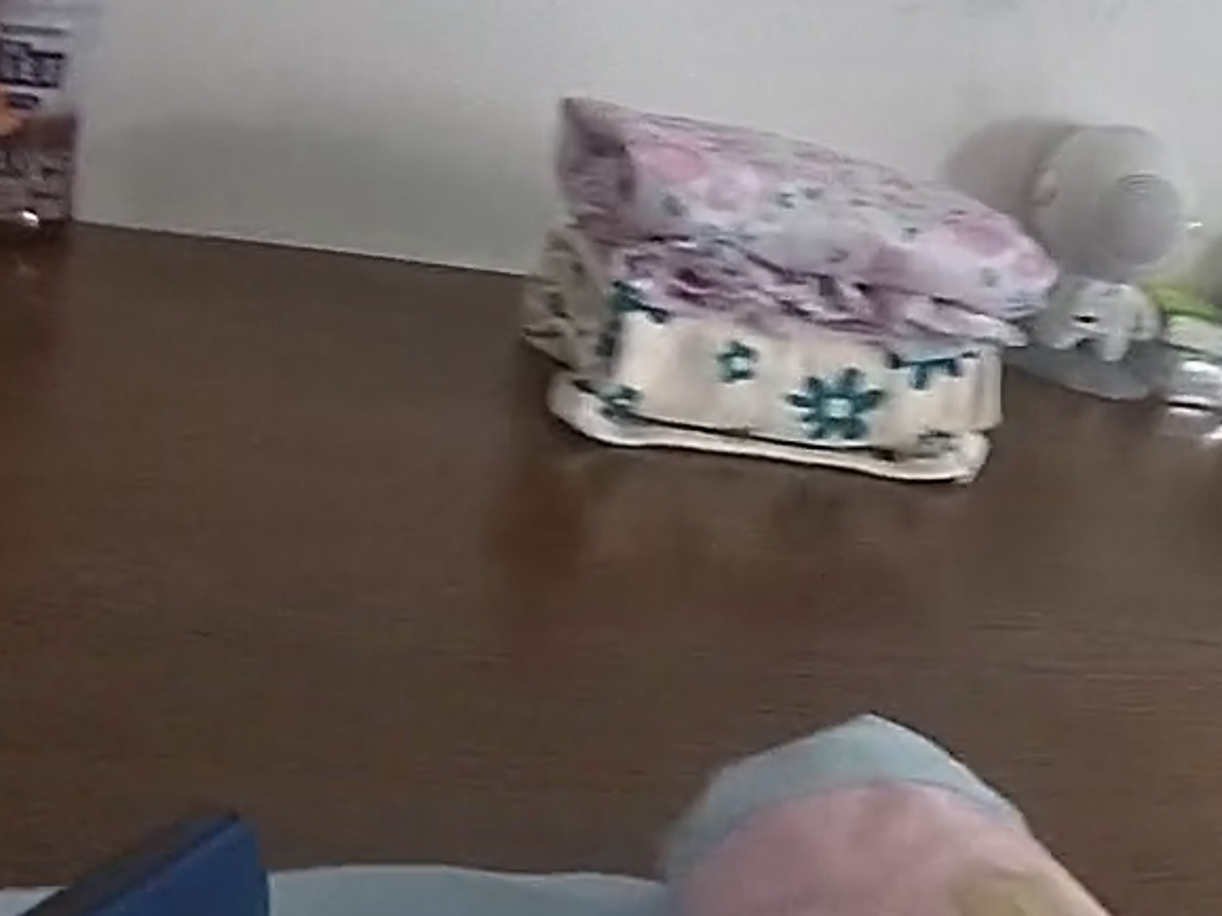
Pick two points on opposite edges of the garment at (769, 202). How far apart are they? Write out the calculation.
Actual size ≈ 19.7 cm
Opposite edges: (555, 160), (1050, 258)
Apparent size = sqrt((1050 - 555)^2 + (258 - 160)^2) = 505 px
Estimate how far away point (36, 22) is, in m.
0.581
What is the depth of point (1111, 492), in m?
0.643
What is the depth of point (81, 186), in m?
0.677
